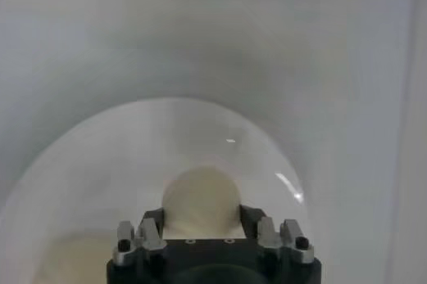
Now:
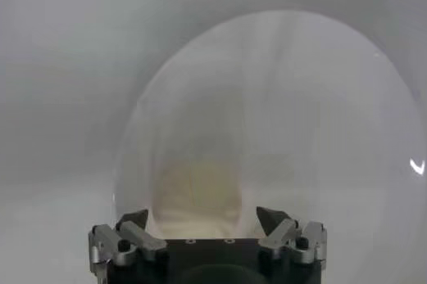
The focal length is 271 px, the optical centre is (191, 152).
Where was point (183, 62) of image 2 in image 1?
[65, 145]
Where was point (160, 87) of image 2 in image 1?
[40, 169]
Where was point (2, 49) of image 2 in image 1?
out of view
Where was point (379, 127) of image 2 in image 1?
[268, 194]
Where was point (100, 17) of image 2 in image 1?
out of view
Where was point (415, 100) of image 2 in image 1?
[305, 167]
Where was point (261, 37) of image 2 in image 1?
[145, 119]
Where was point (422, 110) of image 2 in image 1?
[311, 175]
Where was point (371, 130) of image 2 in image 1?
[262, 197]
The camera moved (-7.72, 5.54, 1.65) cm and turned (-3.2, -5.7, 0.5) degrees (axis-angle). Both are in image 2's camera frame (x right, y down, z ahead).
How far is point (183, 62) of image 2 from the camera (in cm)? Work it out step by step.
In image 1: (65, 145)
Lens distortion: small
Corrected for the turn = (65, 145) rotated by (3.2, 5.7, -0.5) degrees = (96, 131)
Shift in x = 96 − 183 = -87 px
Pixels from centre = 96 − 191 = -95 px
Depth = (focal length × move right − pixels from centre × move ahead) ÷ shift = (271 × (-7.72) − (-95) × 1.65) ÷ (-87) = (-2092.12 − (-156.75)) ÷ (-87) = -1935.37 ÷ (-87) = 22.2 cm
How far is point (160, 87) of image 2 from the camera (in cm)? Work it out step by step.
In image 1: (40, 169)
Lens distortion: small
Corrected for the turn = (40, 169) rotated by (3.2, 5.7, -0.5) degrees = (74, 155)
Shift in x = 74 − 160 = -86 px
Pixels from centre = 74 − 191 = -117 px
Depth = (focal length × move right − pixels from centre × move ahead) ÷ shift = (271 × (-7.72) − (-117) × 1.65) ÷ (-86) = (-2092.12 − (-193.05)) ÷ (-86) = -1899.07 ÷ (-86) = 22.1 cm
